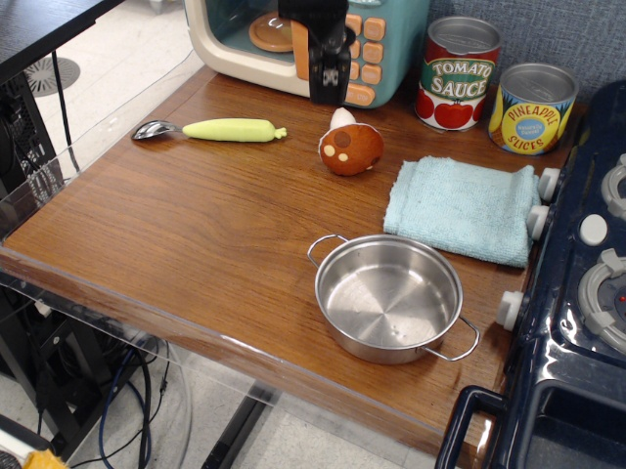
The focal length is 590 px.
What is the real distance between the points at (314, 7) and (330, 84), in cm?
5.5
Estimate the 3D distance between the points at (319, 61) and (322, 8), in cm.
3.5
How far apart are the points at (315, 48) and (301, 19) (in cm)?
7.4
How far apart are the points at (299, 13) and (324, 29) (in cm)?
2.2
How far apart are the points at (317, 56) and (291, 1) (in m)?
0.039
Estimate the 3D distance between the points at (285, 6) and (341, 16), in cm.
3.9
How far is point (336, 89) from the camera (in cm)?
43.6
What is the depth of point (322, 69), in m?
0.409
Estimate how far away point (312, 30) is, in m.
0.398
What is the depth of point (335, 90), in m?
0.437
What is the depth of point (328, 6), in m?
0.401
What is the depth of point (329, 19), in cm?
40.6
